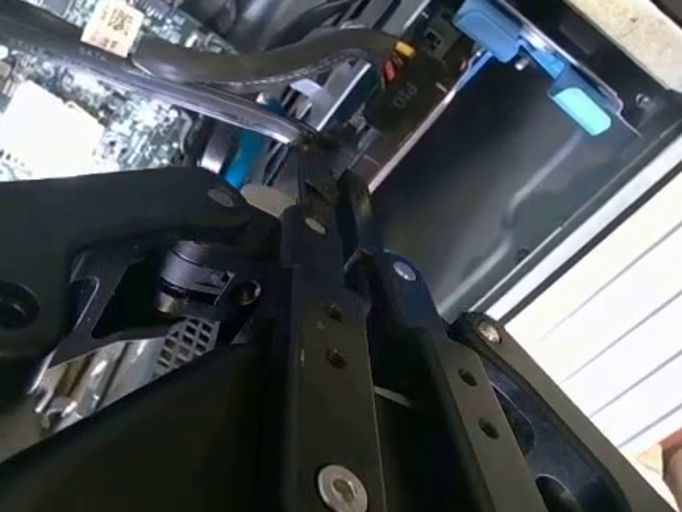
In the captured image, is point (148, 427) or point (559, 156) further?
point (559, 156)

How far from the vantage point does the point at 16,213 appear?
0.261 feet

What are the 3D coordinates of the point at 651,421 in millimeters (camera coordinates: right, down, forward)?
(214, 114, 451)

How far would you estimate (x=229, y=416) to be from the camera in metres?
0.08

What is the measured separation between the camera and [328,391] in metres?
0.08

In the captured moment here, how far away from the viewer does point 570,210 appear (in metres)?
0.18

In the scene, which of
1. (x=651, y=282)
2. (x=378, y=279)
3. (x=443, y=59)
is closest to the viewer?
(x=378, y=279)

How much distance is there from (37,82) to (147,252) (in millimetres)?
242

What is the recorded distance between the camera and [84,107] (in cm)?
29.8

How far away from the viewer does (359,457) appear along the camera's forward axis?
72 mm

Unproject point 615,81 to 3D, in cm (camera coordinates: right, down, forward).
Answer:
(6.7, -4.3, 15.5)

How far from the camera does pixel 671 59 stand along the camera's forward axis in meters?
0.14

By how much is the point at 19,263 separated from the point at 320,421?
0.04 m

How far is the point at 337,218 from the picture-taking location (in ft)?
0.42

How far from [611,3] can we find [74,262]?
0.12 meters

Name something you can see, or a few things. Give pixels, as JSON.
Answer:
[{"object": "white label", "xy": [114, 30]}, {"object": "thin disk wire", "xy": [266, 123]}]

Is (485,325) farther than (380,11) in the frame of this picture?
No
